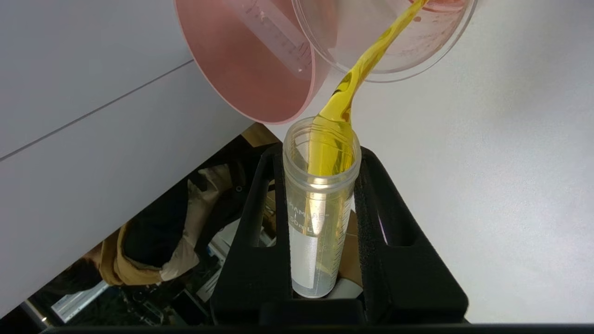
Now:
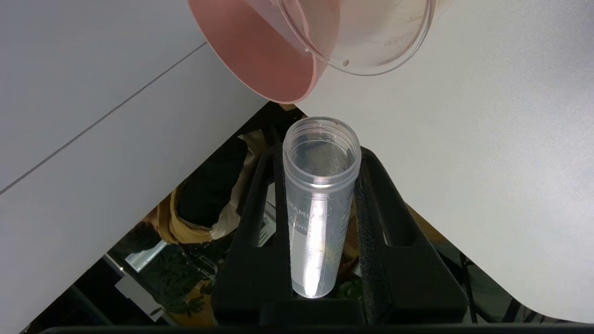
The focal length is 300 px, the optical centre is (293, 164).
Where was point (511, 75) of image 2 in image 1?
[505, 106]
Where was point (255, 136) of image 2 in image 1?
[220, 171]
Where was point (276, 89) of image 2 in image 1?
[265, 109]
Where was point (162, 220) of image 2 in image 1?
[105, 258]
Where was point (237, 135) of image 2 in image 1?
[200, 169]
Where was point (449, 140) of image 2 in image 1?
[437, 172]
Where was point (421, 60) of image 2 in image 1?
[415, 89]
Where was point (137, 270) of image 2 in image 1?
[65, 320]
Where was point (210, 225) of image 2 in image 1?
[161, 264]
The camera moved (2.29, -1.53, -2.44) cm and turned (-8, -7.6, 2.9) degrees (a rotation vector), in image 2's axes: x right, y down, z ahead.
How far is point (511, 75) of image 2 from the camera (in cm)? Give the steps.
Same point in image 1: (505, 106)
Lens distortion: small
Corrected for the turn = (505, 106) rotated by (8, 7.6, -2.9) degrees = (578, 38)
Shift in x = 578 - 511 = 67 px
Pixels from centre = 578 - 293 = 285 px
Depth = (focal length * move right - pixels from centre * move ahead) / shift = (300 * 2.29 - 285 * (-2.44)) / 67 = (687 - (-695.4)) / 67 = 1382.4 / 67 = 20.6 cm
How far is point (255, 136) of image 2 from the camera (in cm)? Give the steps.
Same point in image 1: (220, 171)
Lens distortion: small
Corrected for the turn = (220, 171) rotated by (8, 7.6, -2.9) degrees = (260, 132)
Shift in x = 260 - 255 = 5 px, too small to triangulate
Depth by eye ~ 113.3 cm
